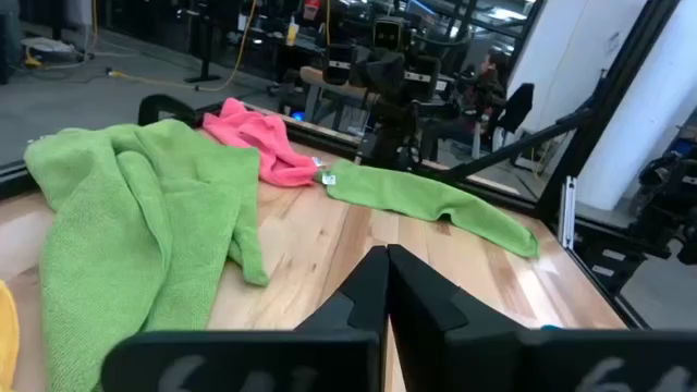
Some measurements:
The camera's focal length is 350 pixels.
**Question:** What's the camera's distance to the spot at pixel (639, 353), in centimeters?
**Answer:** Roughly 3.5 centimeters.

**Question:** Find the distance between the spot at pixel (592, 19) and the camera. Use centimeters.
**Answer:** Roughly 321.5 centimeters.

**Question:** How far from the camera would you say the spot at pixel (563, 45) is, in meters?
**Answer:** Roughly 3.345 meters.

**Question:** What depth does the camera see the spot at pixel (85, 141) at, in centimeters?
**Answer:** Roughly 40.3 centimeters.

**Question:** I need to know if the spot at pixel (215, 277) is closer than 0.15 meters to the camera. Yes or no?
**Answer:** No.

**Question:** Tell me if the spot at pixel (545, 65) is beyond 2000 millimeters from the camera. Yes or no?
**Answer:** Yes.

